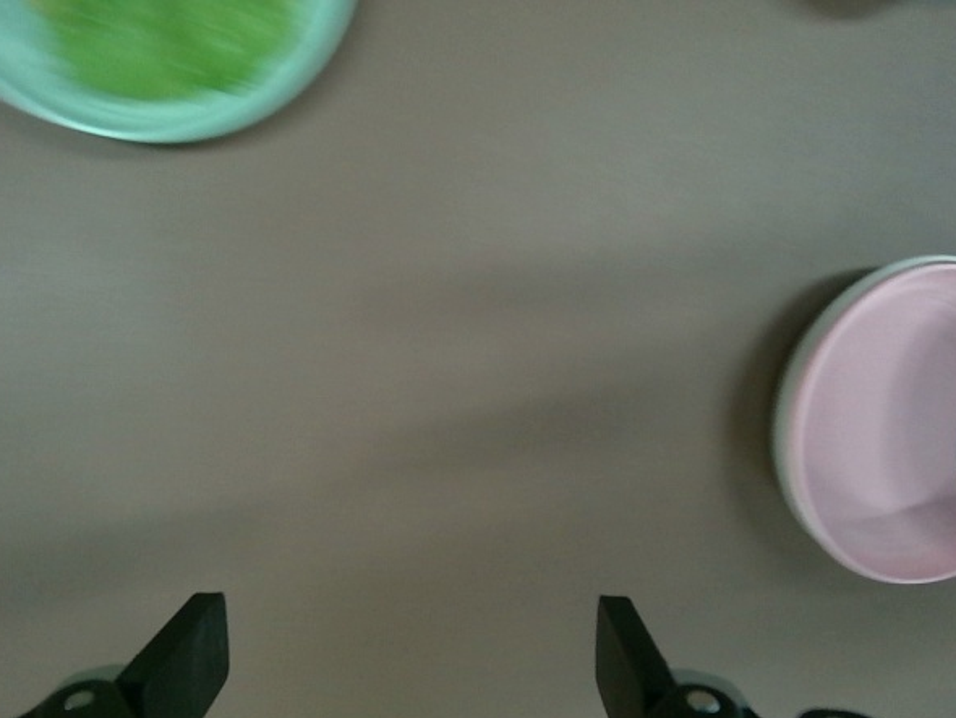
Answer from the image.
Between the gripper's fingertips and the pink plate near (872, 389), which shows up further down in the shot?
the gripper's fingertips
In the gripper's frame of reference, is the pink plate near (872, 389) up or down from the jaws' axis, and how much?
up by 4.5 centimeters
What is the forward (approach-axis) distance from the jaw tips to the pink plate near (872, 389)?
24.0 centimeters
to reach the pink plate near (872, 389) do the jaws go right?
yes
